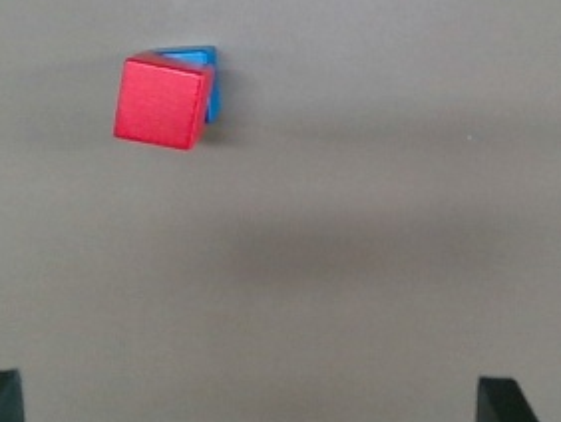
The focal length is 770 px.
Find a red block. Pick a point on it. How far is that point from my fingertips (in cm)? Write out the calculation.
Where the fingertips would meet: at (256, 393), depth ≈ 16.4 cm
Red block: at (164, 98), depth ≈ 46.0 cm
Ahead = object depth − fingertip depth = 46.0 − 16.4 = 29.6 cm
Right of the fingertips ≈ -7.5 cm
Down from the fingertips ≈ -6.8 cm
Straight-line distance = √(ahead² + right² + down²) = √(29.6² + (-7.5)² + (-6.8)²) = 31.3 cm
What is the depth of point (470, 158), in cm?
56.9
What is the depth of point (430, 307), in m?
0.59
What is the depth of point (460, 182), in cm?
57.1
